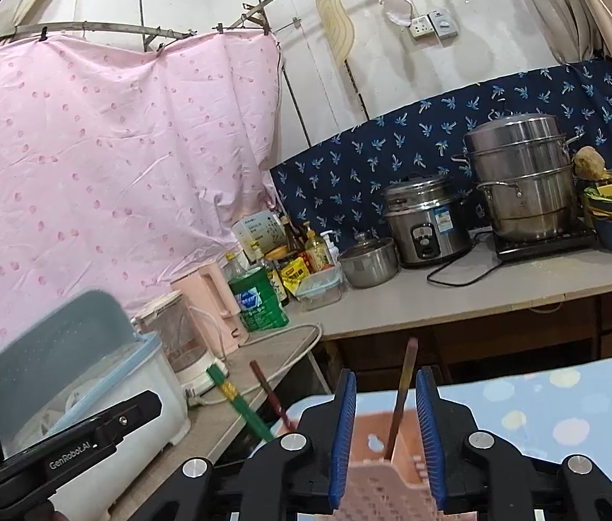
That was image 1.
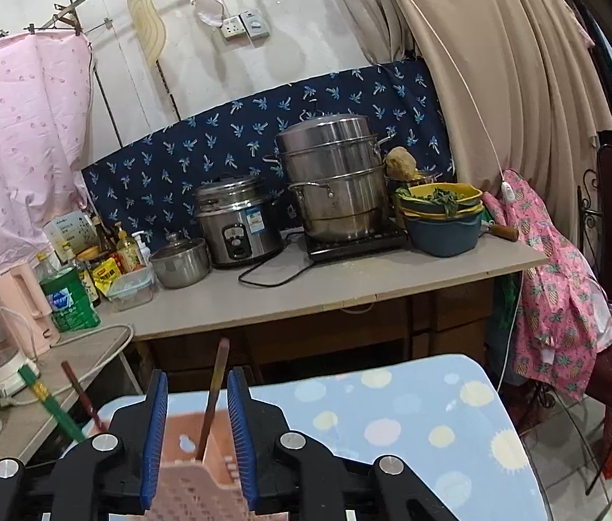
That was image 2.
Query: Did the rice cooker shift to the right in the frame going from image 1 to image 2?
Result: no
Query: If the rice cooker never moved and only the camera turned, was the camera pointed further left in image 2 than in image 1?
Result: no
